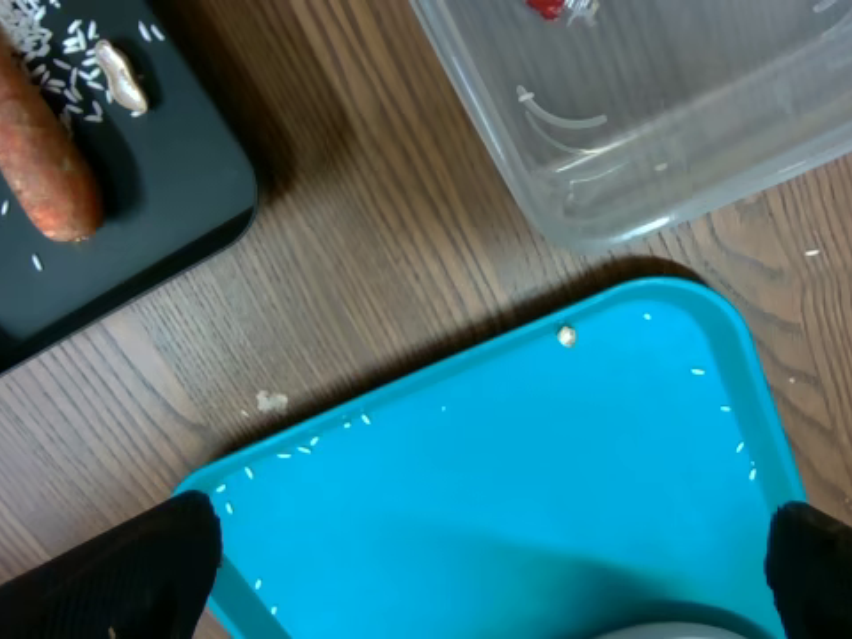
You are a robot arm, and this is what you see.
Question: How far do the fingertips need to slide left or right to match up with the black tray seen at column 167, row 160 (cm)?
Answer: Left 13.7 centimeters

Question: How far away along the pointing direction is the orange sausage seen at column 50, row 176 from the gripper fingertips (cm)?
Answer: 14.8 centimeters

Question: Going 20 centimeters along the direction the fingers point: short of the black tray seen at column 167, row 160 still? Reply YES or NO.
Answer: NO

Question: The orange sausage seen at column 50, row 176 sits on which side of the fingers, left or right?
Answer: Left

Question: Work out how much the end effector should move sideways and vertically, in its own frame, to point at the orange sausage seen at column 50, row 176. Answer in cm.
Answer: Left 17.0 centimeters and up 2.6 centimeters

